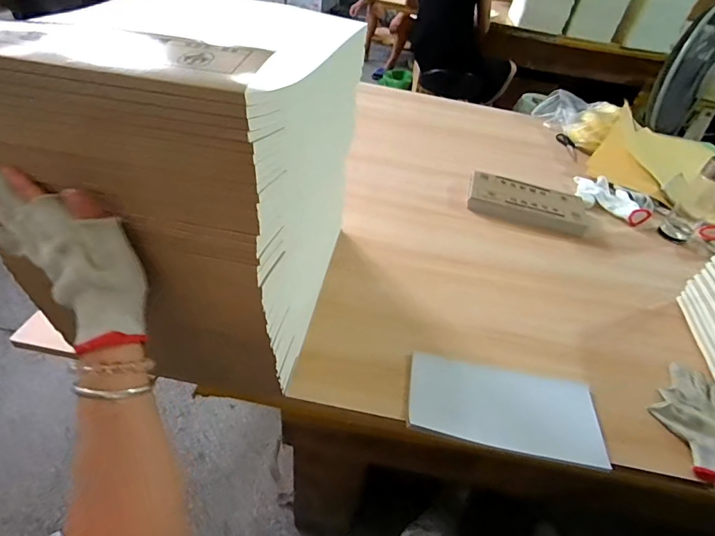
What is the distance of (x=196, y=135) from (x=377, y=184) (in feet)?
2.330

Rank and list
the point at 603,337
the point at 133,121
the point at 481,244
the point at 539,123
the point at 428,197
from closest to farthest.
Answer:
the point at 133,121 → the point at 603,337 → the point at 481,244 → the point at 428,197 → the point at 539,123

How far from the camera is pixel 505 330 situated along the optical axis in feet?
2.211

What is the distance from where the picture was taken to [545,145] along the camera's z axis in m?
1.181

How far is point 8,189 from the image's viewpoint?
1.128 feet

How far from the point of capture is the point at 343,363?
591 mm

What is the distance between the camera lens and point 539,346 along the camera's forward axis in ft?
2.198

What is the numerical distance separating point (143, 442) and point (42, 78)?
282 mm

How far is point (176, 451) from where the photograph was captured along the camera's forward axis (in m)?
1.230

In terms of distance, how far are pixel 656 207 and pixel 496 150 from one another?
43.7 cm

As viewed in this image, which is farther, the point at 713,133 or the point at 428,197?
the point at 713,133

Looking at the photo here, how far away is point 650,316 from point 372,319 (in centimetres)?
51.7

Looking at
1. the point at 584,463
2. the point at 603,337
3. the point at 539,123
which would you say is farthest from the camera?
the point at 539,123

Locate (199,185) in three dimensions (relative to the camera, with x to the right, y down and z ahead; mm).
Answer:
(-121, -63, 322)

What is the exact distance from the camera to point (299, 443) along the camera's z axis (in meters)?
0.774

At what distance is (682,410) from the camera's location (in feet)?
1.834

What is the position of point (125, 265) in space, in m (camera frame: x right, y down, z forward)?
(-0.184, -0.002, 0.338)

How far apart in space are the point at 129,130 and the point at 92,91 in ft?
0.102

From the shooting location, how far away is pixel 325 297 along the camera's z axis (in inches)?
26.73

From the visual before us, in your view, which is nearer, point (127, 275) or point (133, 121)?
point (133, 121)

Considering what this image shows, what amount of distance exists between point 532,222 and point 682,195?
1.549 ft

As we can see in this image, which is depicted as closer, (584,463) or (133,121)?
(133,121)

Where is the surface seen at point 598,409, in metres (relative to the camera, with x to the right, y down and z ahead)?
(0.345, 0.202, 0.565)
